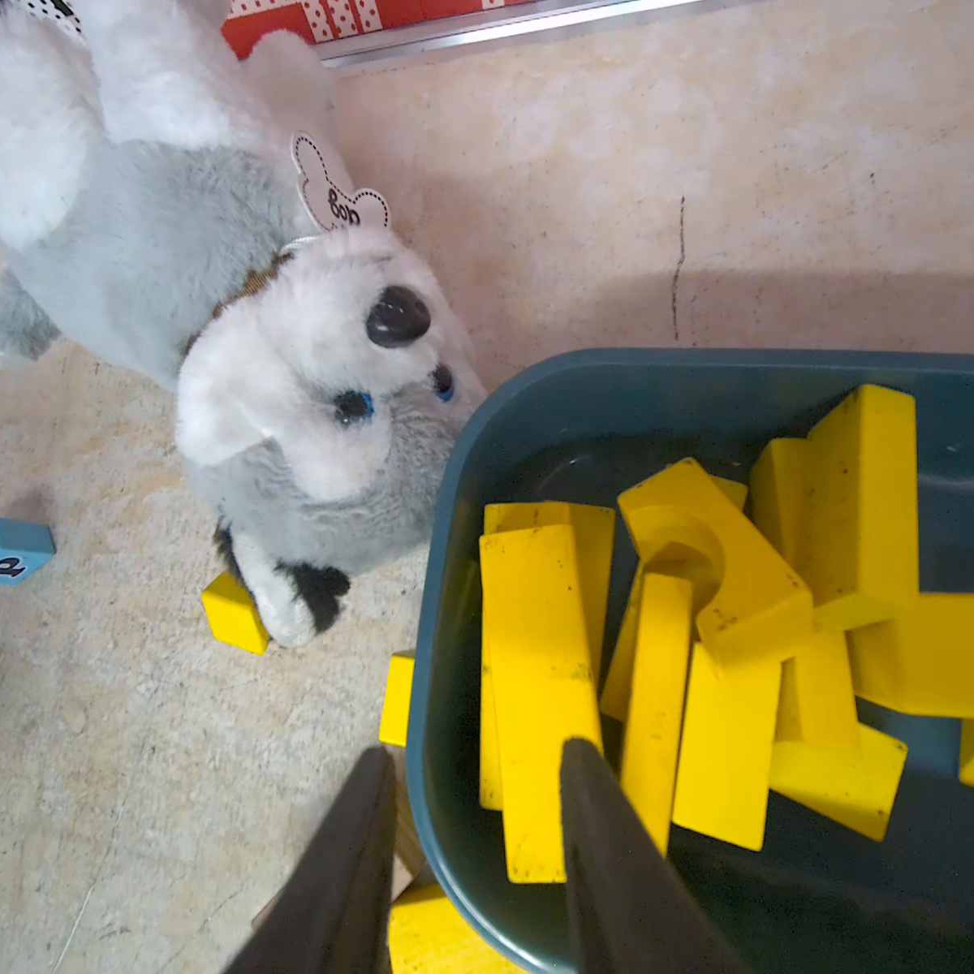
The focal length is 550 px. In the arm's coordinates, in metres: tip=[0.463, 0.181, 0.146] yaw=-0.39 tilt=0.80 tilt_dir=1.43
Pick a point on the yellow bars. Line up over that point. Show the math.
Yellow bars: at (538, 674)
Where the gripper would land: (530, 740)
Error right in the picture ≈ 0.003 m
Error up in the picture ≈ 0.017 m
Picture right, in the arm's axes = (cos(yaw), sin(yaw)) = (cos(-0.39), sin(-0.39)) = (0.925, -0.380)
Picture up, in the arm's axes = (-sin(yaw), cos(yaw)) = (0.380, 0.925)
Move = error right * picture right + error up * picture up = 0.003 * (0.925, -0.380) + 0.017 * (0.380, 0.925) = (0.009, 0.015) m
Target = tip + move = (0.463, 0.181) + (0.009, 0.015) = (0.472, 0.196) m
Distance to move = sqrt(0.009^2 + 0.015^2) = 0.017 m
Lined up before the move (within 0.02 m)? 0.017 < 0.02, so yes
